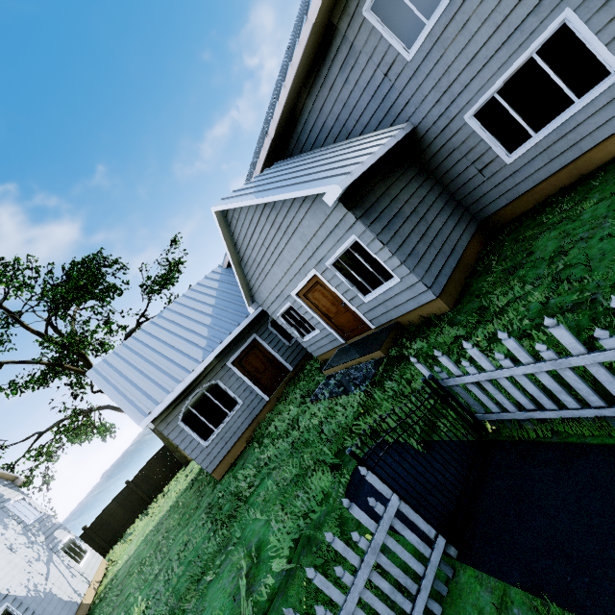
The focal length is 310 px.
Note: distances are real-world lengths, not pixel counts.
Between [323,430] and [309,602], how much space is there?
10.5 ft

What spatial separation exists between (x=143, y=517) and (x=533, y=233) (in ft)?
74.3

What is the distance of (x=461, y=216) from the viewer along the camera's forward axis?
7.52 meters

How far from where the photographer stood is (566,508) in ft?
7.97

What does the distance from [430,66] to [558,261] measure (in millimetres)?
4672

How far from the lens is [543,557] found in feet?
7.59

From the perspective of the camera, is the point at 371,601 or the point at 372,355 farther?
the point at 372,355

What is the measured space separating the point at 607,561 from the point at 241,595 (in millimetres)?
4765

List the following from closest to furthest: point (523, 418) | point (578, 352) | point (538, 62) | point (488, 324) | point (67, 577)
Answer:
point (578, 352), point (523, 418), point (488, 324), point (538, 62), point (67, 577)

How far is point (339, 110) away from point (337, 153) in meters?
1.39

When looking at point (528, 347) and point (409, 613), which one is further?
point (528, 347)

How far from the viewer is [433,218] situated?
7031 millimetres

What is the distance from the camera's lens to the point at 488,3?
5254mm

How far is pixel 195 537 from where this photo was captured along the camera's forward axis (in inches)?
332

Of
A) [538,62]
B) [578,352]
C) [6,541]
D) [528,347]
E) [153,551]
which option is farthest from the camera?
[6,541]

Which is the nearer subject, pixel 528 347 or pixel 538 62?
pixel 528 347

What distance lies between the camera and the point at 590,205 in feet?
17.1

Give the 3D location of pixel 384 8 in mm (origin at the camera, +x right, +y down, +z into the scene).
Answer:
(1540, -5959, 6121)

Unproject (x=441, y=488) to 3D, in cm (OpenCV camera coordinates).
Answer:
(153, 207, 351)

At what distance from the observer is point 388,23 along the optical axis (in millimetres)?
6246

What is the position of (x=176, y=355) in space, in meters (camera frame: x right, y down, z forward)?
(-5.15, 1.87, 12.07)

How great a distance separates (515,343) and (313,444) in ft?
17.7

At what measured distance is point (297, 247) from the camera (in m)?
7.75
